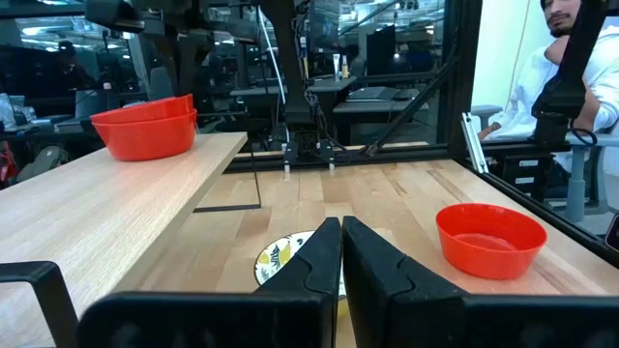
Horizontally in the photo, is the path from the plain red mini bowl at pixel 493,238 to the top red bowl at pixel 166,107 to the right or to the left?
Left.

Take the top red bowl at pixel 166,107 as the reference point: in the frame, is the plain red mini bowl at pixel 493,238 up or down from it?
Down.

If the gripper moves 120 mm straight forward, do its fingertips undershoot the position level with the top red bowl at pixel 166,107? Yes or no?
Yes.

